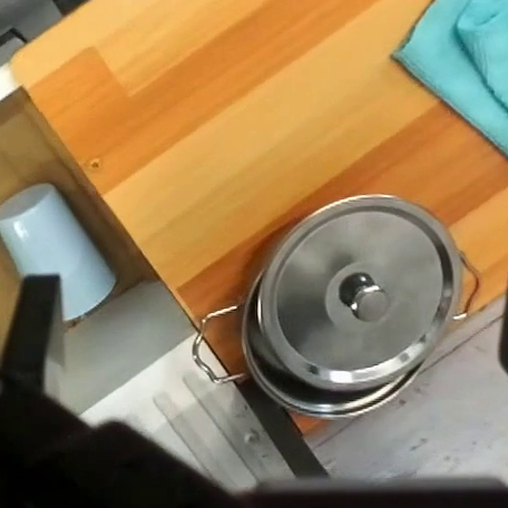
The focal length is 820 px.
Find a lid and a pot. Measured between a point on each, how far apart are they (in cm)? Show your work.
Lid: at (316, 315), depth ~ 38.0 cm
Pot: at (309, 397), depth ~ 39.2 cm
Gap across the image ~ 4.1 cm
Depth gap = 39.2 - 38.0 = 1.2 cm
Straight-line distance = sqrt(gap across the image**2 + depth gap**2) = sqrt(4.1**2 + 1.2**2) = 4.3 cm
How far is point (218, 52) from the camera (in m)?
0.368
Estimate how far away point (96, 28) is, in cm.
35.7
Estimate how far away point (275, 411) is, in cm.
41.1
